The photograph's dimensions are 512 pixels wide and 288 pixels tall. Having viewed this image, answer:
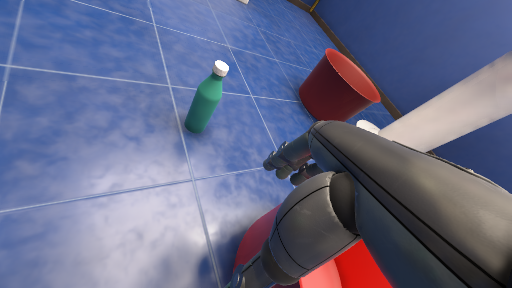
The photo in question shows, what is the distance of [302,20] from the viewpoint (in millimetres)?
1986

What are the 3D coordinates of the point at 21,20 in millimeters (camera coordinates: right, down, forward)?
(-580, -305, 472)

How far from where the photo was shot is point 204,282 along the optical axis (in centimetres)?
37.4

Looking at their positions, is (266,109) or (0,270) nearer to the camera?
(0,270)

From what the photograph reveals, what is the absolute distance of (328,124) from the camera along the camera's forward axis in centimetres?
12.3

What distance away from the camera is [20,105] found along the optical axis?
14.88 inches

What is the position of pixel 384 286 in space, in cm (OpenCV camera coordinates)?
(28.9, 32.0, 42.9)

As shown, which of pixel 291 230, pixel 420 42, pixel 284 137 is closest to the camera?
pixel 291 230

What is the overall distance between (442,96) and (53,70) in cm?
142.8

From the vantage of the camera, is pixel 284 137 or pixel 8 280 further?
pixel 284 137

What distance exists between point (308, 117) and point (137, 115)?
723 millimetres

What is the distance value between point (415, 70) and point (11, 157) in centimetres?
227.9

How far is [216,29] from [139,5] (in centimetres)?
33.1

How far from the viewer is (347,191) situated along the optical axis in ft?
0.257

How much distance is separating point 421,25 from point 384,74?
420 mm

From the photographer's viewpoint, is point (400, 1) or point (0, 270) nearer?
point (0, 270)

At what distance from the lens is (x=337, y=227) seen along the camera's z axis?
0.257ft

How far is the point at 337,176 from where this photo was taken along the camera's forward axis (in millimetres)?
87

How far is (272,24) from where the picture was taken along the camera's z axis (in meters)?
1.428

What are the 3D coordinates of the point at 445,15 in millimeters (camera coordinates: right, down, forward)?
(1444, -979, 1455)

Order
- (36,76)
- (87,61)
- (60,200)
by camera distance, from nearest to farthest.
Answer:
1. (60,200)
2. (36,76)
3. (87,61)

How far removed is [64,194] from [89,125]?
0.156 m

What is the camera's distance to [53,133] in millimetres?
381
